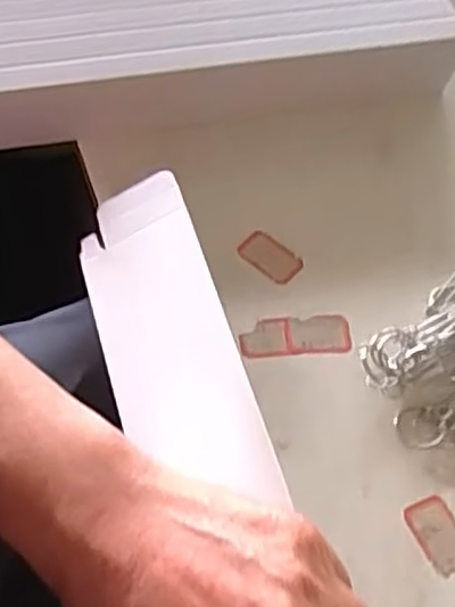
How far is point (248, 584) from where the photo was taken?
0.252 m

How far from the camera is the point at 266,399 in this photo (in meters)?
0.395

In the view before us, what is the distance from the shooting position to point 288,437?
38.8cm

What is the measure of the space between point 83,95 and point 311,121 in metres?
0.150

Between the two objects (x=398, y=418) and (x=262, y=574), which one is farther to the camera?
(x=398, y=418)

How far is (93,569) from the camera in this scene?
253 mm

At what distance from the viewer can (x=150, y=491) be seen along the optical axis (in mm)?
272

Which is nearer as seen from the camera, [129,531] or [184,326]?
[129,531]

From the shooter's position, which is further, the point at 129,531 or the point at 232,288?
the point at 232,288

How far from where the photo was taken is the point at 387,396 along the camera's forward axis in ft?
1.320

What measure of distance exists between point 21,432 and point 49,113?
0.793 ft

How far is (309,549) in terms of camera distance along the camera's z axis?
0.271m

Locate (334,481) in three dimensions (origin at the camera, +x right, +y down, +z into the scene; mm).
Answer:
(53, 91, 384)

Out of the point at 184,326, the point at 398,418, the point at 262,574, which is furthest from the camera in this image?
the point at 398,418

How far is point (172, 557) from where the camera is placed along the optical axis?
25.6 cm

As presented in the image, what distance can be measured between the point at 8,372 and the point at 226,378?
98 mm

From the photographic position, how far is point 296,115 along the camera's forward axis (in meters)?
0.490

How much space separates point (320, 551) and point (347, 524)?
0.104 metres

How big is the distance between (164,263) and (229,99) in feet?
0.441

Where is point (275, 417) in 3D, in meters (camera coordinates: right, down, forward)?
(0.024, 0.060, 0.391)

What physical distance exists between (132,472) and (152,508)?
16mm

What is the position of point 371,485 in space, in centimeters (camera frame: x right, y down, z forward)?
(7.1, 9.3, 38.4)

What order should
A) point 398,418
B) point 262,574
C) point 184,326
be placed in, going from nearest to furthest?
point 262,574 < point 184,326 < point 398,418
